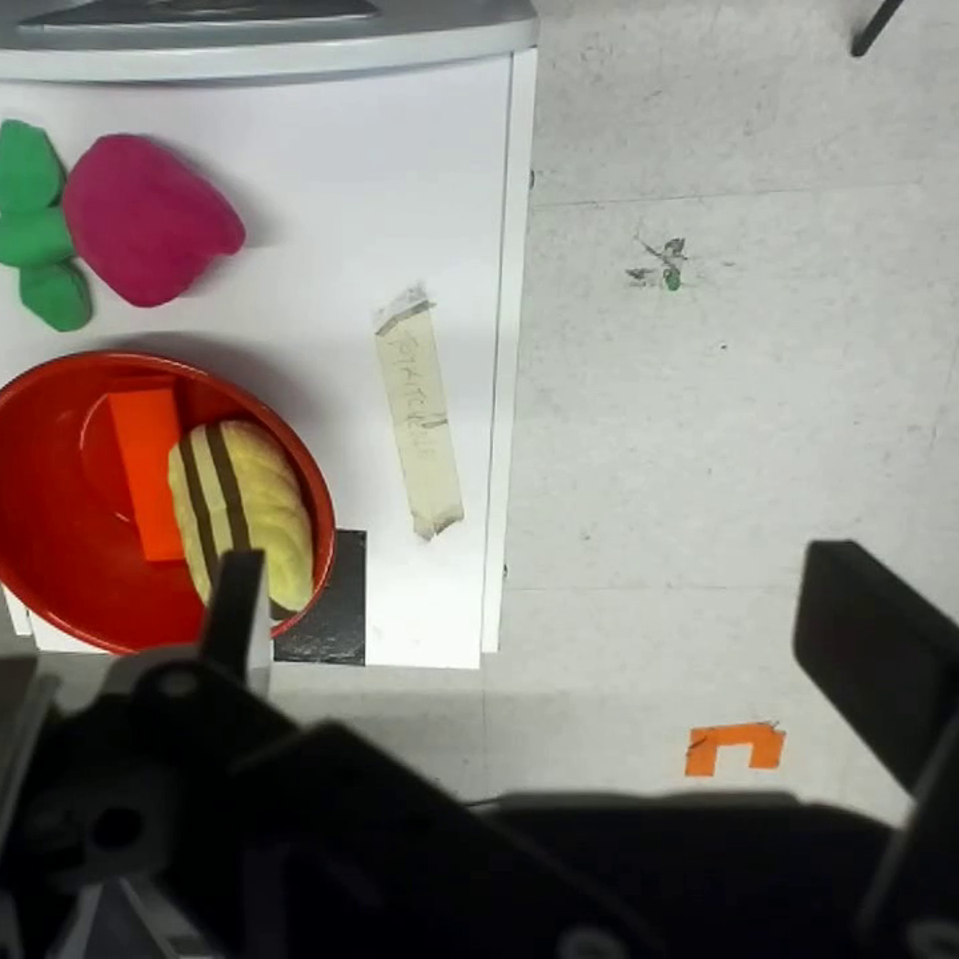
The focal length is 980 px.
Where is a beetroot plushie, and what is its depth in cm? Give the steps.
Location: (153, 224)
Edges: (81, 157), (198, 274)
Apparent size = sqrt((198 - 81)^2 + (274 - 157)^2) = 165 px
Real size: about 6.0 cm
Distance = focal length * real size / apparent size = 980 * 6.0 / 165 = 35.6 cm
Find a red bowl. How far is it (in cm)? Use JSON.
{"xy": [47, 504], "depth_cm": 45.3}
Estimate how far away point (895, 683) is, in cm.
12.7
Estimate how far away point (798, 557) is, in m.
1.376
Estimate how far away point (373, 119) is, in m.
0.360
